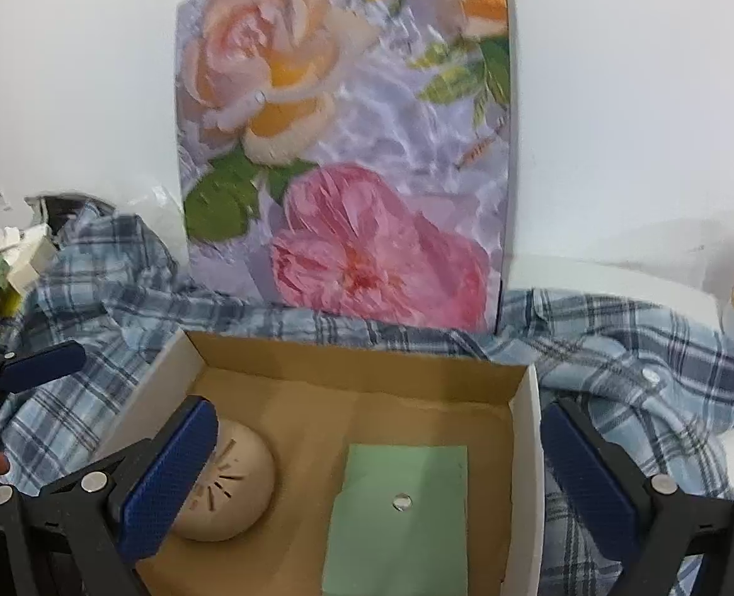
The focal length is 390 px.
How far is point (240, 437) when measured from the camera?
21.4 centimetres

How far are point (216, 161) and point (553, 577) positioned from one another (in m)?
0.382

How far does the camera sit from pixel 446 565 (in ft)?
0.501

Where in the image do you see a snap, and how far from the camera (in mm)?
[402, 500], 185 mm

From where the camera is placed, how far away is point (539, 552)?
0.403ft

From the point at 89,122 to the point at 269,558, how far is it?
0.583m

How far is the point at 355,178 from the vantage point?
26.6cm

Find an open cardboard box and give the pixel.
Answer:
[528, 464]

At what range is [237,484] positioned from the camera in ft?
0.624

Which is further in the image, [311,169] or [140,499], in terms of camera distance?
[311,169]

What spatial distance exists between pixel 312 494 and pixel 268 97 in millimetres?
280

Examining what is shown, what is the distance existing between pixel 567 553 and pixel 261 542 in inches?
6.29

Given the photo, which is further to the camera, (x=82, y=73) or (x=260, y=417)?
(x=82, y=73)

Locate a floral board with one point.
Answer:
(353,131)

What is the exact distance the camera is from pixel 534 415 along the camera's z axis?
0.573ft

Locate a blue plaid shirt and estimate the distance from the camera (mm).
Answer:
(662, 389), 164 mm

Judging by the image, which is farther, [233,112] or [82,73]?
[82,73]

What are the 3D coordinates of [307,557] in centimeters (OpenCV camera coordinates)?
(-3.2, 13.7, 16.9)

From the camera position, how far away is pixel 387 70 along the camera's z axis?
0.741ft

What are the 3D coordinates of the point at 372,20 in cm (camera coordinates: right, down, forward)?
(0.3, -18.9, 21.5)

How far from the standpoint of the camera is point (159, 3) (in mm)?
285
